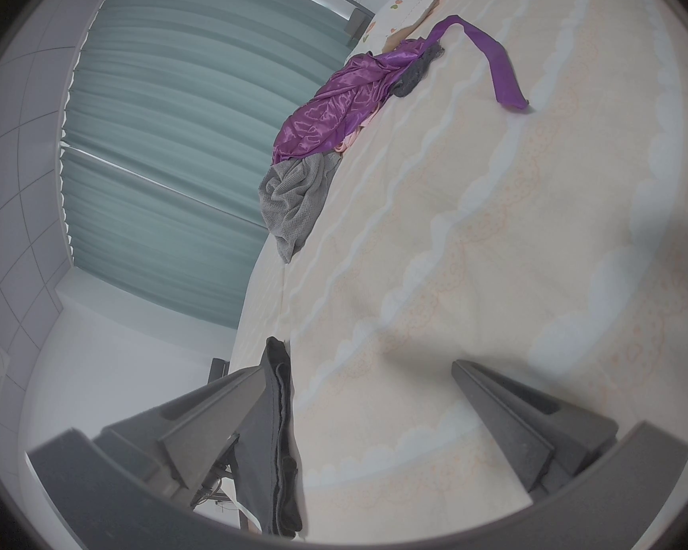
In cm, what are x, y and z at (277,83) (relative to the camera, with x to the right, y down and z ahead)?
(-45.5, -125.8, 101.3)

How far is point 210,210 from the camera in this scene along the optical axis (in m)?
1.529

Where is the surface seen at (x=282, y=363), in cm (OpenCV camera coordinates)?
(-7.5, 10.7, 23.6)

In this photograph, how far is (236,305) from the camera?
7.491 feet

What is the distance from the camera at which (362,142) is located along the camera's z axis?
0.949 ft

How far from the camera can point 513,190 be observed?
0.073m

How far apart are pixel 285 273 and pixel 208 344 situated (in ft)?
8.324

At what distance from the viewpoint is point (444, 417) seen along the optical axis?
2.80 inches

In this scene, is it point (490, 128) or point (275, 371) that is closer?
point (490, 128)

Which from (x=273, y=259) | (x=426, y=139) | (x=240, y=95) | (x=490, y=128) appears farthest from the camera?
(x=240, y=95)

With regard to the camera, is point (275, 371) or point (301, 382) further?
point (275, 371)

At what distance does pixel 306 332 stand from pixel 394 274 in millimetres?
137

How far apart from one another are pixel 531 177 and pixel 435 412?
0.113m

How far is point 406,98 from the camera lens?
0.205 meters

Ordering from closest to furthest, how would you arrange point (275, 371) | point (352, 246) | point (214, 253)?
point (352, 246)
point (275, 371)
point (214, 253)

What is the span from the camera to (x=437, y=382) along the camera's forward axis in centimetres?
8.1

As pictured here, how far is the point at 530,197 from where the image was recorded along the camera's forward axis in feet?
0.214

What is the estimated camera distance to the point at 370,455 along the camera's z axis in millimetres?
93

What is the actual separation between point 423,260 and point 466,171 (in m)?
0.060

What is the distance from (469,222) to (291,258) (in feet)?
1.168

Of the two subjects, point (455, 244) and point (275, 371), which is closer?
point (455, 244)

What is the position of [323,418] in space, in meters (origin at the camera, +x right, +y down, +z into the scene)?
(-0.017, 0.114, 0.145)

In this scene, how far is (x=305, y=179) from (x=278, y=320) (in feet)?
0.840
